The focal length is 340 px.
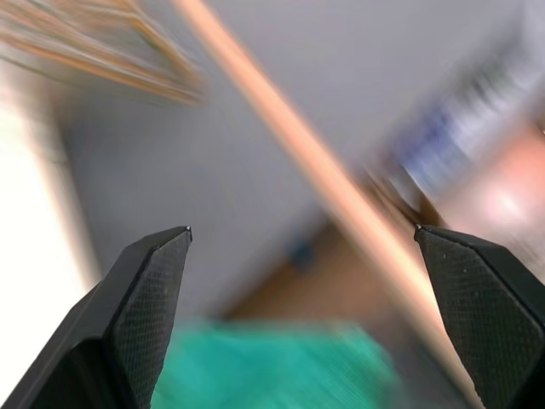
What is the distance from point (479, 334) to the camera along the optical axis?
0.073 meters

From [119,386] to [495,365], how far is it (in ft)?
0.244

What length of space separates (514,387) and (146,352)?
7.3 centimetres

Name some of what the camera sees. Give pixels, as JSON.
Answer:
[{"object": "shorts", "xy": [281, 367]}, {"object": "wooden bar", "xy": [281, 128]}]

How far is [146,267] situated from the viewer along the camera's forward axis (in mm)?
73

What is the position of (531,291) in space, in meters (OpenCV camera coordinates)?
(0.052, 0.017, 0.065)

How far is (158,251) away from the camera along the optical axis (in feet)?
0.263

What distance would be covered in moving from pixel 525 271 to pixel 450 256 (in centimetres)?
1.7

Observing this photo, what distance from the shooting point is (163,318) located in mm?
81

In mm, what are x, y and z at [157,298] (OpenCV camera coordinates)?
(-25, 22, 77)

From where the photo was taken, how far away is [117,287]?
0.221ft

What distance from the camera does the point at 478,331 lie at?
7.3cm

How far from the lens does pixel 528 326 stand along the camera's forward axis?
2.41 inches

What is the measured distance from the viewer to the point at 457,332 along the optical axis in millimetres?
80

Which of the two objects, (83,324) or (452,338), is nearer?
(83,324)

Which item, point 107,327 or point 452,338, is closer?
point 107,327
